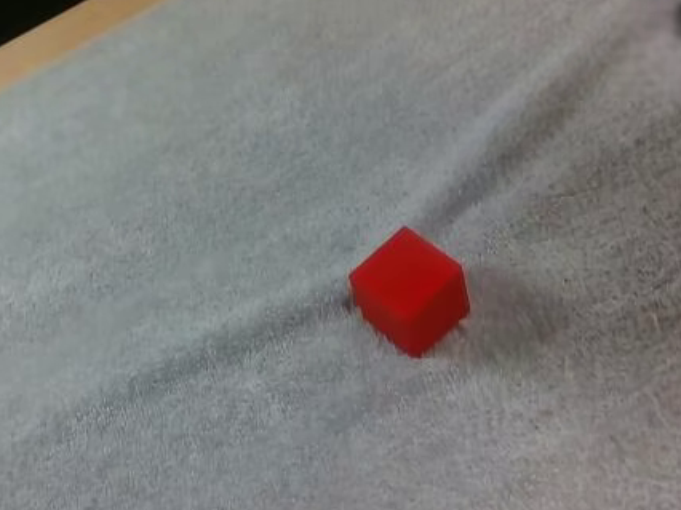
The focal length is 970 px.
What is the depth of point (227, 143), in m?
0.595
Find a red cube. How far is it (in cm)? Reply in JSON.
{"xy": [411, 286], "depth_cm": 45.0}
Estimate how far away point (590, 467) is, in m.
0.420
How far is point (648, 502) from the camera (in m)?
0.404
